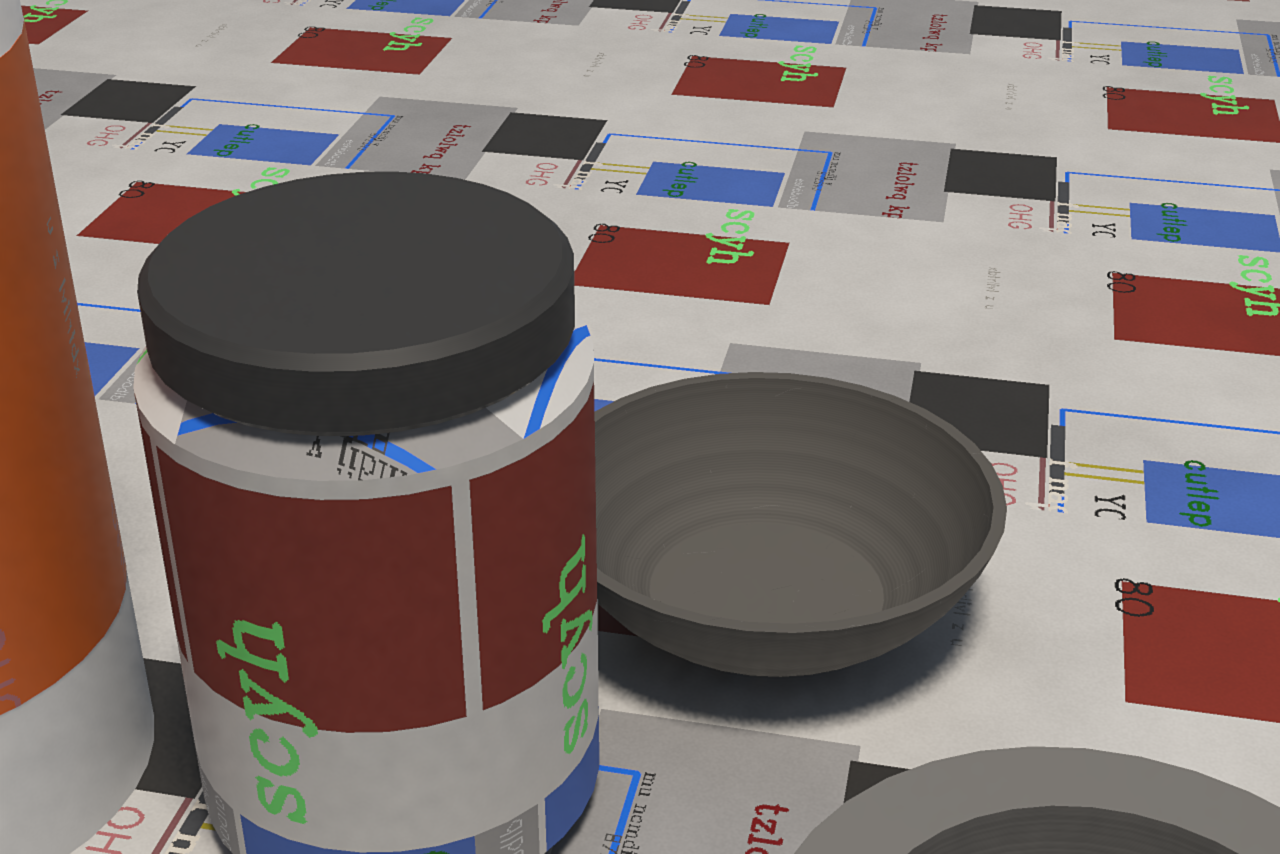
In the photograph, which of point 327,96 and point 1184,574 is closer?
point 1184,574

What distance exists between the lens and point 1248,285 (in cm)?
55.6

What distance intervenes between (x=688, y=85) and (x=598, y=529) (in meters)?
0.332

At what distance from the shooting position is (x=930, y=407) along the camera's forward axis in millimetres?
492

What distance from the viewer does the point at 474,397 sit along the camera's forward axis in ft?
0.924

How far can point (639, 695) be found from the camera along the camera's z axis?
1.271 feet

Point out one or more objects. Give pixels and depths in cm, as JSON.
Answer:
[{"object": "jar", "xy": [377, 513], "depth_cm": 28.2}]

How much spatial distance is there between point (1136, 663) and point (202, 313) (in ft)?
0.743

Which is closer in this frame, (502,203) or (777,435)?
(502,203)

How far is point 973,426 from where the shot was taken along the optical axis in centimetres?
48.4

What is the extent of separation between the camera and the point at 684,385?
17.23 inches

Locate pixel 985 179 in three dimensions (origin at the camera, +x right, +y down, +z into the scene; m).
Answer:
(0.123, -0.088, 0.626)

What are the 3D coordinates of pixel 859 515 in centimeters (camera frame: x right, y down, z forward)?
(5.4, 2.2, 43.2)

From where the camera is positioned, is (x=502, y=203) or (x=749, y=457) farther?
(x=749, y=457)

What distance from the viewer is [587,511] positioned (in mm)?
317

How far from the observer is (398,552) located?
0.286 meters

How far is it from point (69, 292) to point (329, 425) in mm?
73

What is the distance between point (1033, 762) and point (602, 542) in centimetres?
14.0
